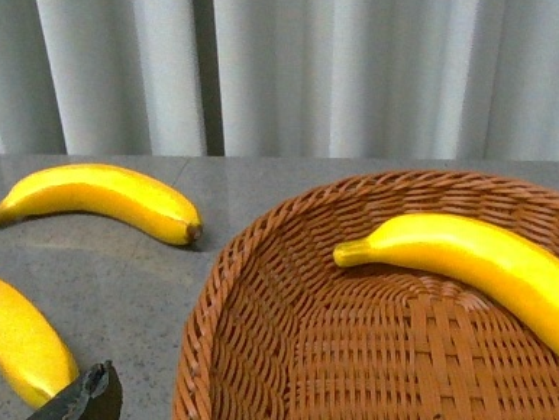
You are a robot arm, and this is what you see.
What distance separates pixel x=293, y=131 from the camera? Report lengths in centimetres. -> 63cm
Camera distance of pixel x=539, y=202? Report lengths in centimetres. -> 37cm
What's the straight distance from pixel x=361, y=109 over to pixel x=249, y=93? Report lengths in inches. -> 5in
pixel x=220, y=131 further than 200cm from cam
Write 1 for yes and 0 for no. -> 0
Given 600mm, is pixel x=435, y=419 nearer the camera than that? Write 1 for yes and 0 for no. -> 1
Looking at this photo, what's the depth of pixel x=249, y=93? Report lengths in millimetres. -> 600mm
